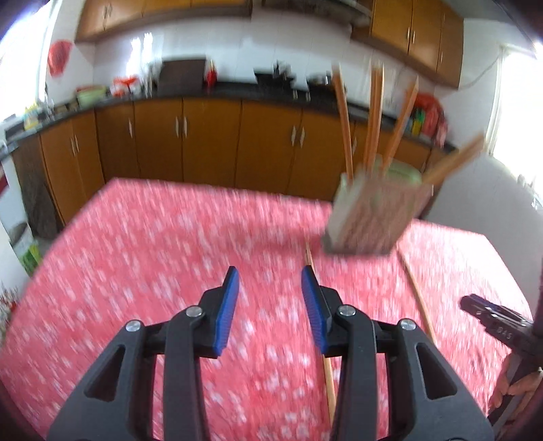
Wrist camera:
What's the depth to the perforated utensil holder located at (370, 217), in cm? 25.8
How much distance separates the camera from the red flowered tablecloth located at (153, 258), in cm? 24.5
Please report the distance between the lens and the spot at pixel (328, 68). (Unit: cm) 141.0
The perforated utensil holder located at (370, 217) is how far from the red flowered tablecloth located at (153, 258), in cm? 29.6
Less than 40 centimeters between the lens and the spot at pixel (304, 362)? Yes.
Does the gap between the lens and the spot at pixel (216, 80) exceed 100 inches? No.
